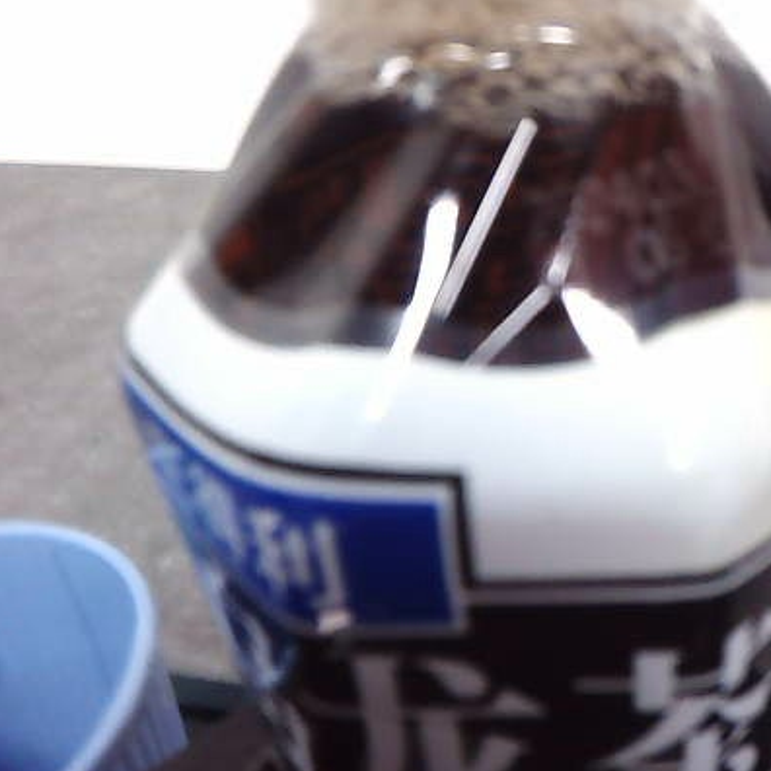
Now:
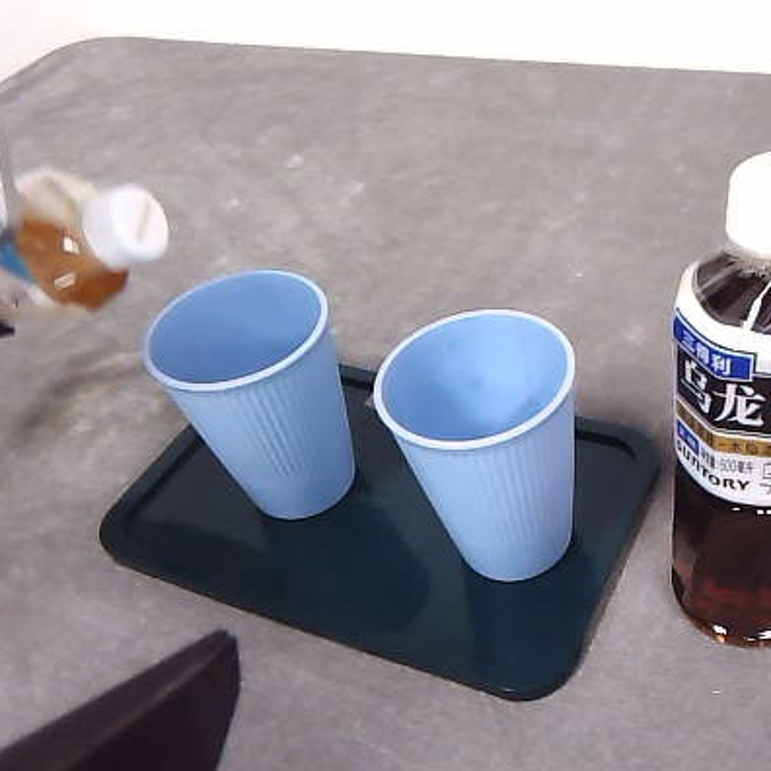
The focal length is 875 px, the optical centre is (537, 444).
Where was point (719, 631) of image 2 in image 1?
out of view
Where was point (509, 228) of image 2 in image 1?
hidden
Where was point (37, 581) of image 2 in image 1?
out of view
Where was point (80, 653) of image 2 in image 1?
out of view
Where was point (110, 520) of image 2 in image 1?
out of view
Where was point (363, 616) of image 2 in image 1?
out of view
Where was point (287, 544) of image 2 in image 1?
out of view
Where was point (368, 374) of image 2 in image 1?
out of view
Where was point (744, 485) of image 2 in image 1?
out of view
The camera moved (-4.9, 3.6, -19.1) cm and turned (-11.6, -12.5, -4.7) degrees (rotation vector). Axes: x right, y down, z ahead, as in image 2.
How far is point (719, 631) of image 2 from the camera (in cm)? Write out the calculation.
Match in image 1: out of view, so can't triangulate
Depth by eye ≈ 37.5 cm
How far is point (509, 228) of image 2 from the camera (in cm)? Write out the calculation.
Match in image 1: hidden, so can't triangulate
Depth by eye ≈ 61.4 cm
